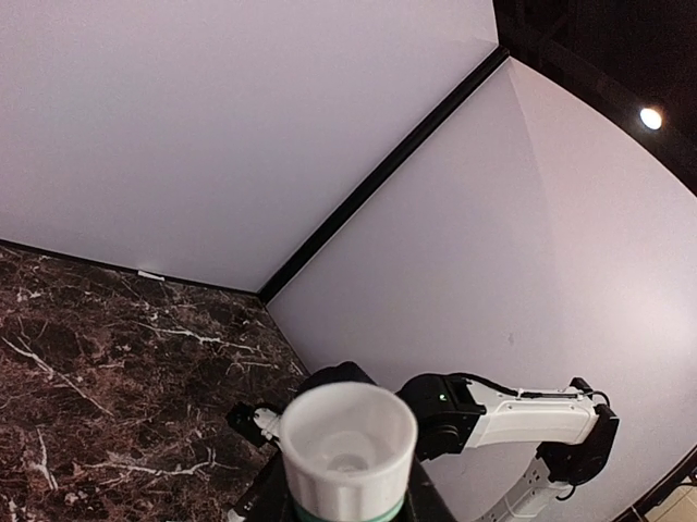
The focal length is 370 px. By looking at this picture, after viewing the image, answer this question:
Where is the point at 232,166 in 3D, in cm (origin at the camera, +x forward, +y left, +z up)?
(64.9, 19.5, 17.4)

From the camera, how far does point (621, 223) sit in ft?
2.134

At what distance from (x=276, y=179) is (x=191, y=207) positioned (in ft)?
0.609

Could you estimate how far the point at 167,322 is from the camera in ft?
1.973

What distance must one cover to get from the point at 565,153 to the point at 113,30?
0.898 metres

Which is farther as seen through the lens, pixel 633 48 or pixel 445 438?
pixel 633 48

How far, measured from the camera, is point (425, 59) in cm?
73.8

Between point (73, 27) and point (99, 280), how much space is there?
392 mm

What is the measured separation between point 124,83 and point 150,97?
4.9 centimetres

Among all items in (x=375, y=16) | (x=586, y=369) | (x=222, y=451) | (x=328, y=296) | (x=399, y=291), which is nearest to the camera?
(x=222, y=451)

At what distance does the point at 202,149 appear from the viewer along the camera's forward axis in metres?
0.580

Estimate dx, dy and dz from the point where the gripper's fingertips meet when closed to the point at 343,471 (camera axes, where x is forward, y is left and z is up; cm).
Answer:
(-3.5, 0.2, 1.8)

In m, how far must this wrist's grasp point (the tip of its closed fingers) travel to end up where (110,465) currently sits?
0.388

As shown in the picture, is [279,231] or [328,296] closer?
[279,231]

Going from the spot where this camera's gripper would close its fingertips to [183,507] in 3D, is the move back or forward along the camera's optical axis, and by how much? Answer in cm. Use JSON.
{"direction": "forward", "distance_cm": 25.9}

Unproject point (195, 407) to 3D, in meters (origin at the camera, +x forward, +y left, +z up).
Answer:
(0.502, 0.215, -0.216)

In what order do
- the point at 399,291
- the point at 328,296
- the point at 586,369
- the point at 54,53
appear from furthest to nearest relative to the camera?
the point at 328,296 → the point at 399,291 → the point at 586,369 → the point at 54,53

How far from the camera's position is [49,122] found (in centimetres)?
37.1

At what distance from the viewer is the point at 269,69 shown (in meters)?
0.545

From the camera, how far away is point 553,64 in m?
2.413

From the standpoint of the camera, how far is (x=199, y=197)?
0.651 metres

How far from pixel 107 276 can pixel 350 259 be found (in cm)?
57.7

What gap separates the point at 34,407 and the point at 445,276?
79.4 cm

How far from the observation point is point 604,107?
7.566 feet

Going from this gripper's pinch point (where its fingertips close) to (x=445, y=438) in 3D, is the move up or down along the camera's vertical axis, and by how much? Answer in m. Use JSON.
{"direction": "down", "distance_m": 0.110}

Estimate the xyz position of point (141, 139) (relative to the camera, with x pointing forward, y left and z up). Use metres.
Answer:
(0.492, 0.301, 0.186)

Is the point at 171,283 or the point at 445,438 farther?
the point at 171,283
